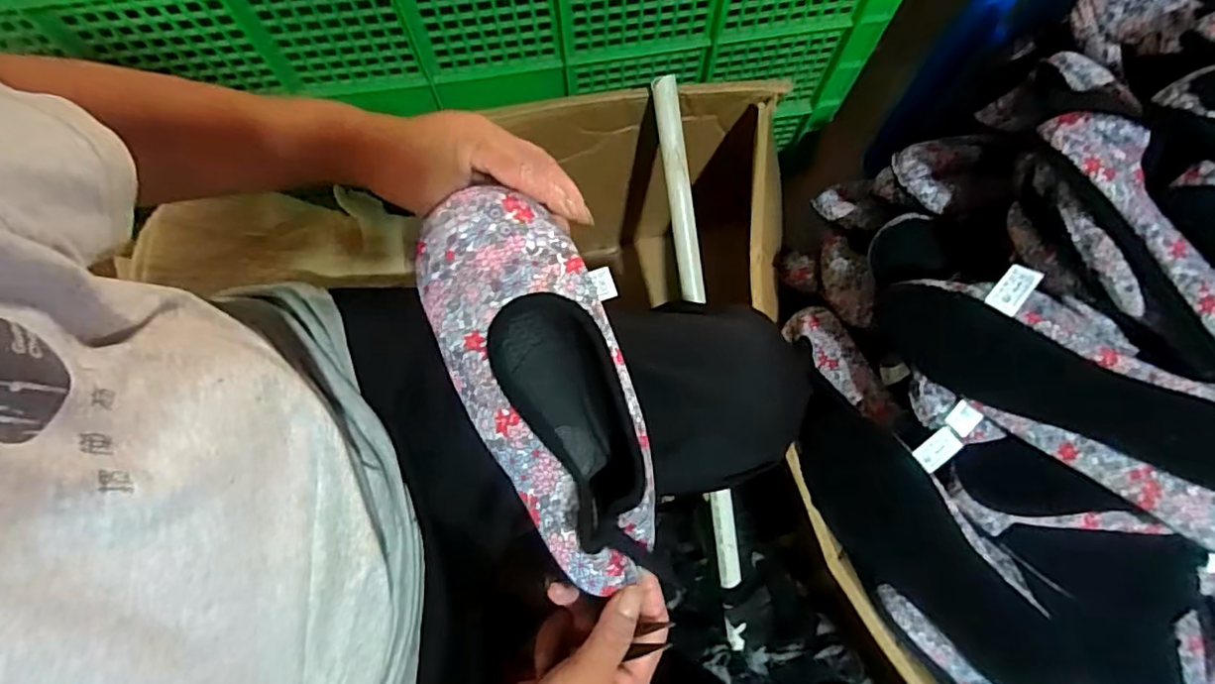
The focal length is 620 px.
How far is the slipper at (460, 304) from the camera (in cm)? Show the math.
Edge pixels: (465, 186), (623, 584)
Actual span parallel to the image plane ~ 25.6 cm
Span in the image = sqrt((623 - 465)**2 + (584 - 186)**2) = 428 px
Depth = focal length * actual span / span in the image = 620 * 25.6 / 428 = 37.1 cm
